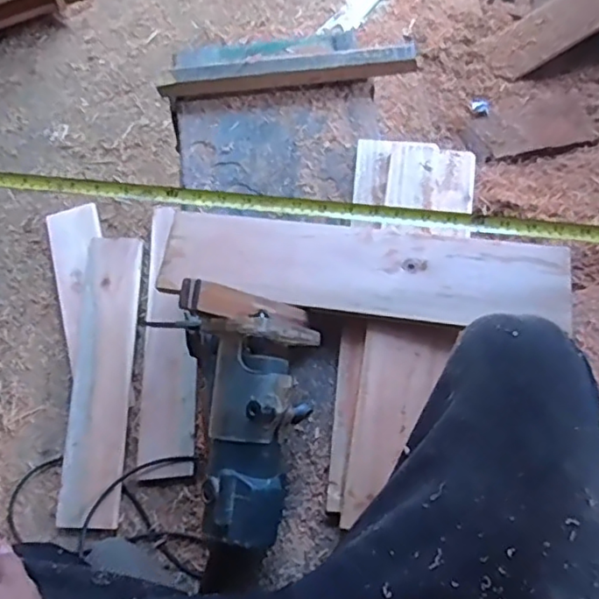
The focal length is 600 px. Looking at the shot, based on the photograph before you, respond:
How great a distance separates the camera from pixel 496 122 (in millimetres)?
1305

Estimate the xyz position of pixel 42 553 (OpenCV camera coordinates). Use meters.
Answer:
(-0.254, 0.250, 0.588)

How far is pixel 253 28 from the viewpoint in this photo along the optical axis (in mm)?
1487

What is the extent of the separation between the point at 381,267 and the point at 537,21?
1.032 metres

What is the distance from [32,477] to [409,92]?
104.3cm

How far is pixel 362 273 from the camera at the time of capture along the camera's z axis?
64.8cm

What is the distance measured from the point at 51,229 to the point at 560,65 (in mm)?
1184

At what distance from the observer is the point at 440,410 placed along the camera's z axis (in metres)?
0.523

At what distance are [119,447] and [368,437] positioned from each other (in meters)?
0.641

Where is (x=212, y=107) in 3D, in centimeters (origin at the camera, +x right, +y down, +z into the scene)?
(-11.7, -25.8, 80.0)

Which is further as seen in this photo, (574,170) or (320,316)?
(574,170)

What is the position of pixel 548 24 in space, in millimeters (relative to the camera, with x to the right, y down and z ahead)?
(562, -621, 1344)

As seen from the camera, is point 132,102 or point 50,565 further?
point 132,102

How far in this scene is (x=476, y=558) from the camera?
0.440m

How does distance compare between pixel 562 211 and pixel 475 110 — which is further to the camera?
pixel 475 110

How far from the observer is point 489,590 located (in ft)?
1.405

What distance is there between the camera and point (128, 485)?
1.070 m

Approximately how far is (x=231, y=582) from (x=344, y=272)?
0.329 metres

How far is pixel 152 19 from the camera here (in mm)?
1499

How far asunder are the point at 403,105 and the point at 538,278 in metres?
0.711

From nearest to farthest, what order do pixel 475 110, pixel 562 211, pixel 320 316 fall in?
pixel 320 316 → pixel 562 211 → pixel 475 110

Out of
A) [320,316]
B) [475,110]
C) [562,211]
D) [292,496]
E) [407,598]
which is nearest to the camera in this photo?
[407,598]

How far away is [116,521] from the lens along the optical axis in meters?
1.042
